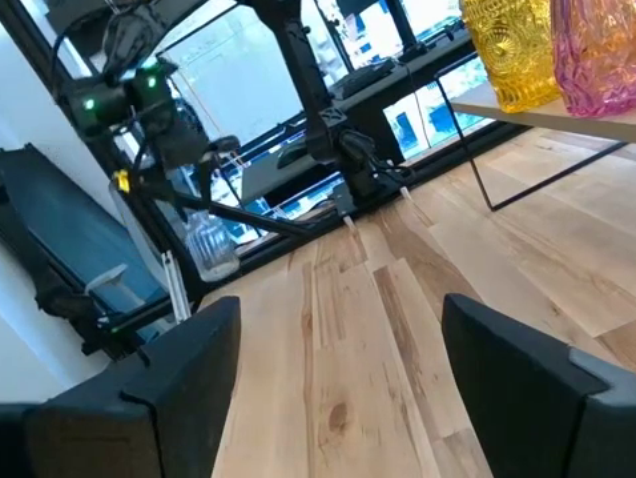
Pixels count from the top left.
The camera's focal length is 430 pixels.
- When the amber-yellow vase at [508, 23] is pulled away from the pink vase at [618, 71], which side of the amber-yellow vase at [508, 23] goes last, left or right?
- Right.
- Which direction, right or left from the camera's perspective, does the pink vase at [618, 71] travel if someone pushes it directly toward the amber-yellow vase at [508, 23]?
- Left.
